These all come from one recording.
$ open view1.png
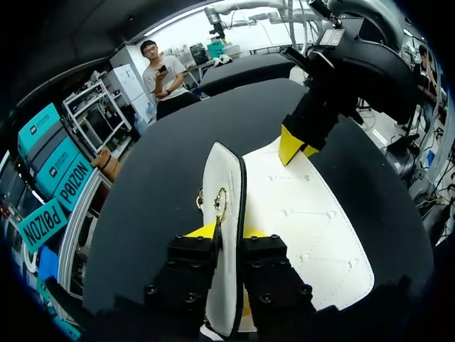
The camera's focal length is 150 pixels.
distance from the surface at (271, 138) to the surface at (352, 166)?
161 mm
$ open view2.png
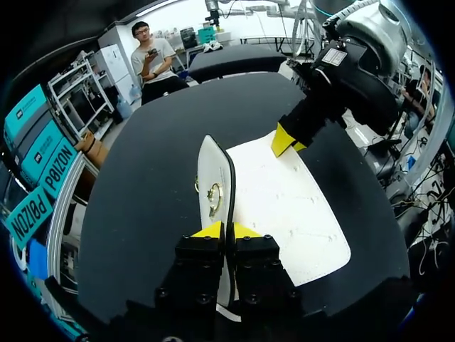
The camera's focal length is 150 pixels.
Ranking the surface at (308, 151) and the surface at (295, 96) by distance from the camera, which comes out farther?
the surface at (295, 96)
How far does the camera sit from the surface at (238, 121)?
339 mm
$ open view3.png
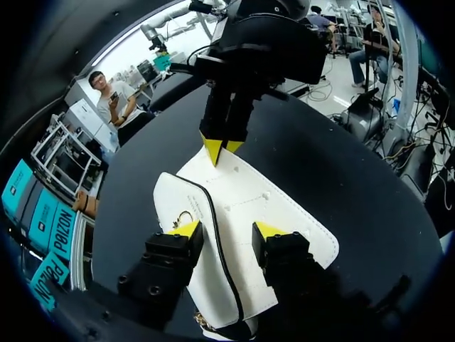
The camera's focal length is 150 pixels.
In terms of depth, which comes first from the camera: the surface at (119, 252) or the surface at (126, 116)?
the surface at (119, 252)
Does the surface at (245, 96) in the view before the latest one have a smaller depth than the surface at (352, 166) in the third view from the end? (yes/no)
no
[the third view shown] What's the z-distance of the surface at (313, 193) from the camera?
161 mm
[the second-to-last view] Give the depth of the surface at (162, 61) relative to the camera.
1191 mm
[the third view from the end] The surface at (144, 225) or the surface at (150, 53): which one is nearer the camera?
the surface at (144, 225)
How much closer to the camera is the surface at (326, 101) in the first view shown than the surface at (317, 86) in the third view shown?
1440 mm
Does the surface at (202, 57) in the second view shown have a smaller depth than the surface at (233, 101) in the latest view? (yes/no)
no
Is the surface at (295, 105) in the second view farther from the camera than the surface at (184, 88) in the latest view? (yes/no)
no
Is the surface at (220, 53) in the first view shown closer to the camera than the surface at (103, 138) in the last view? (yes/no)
no
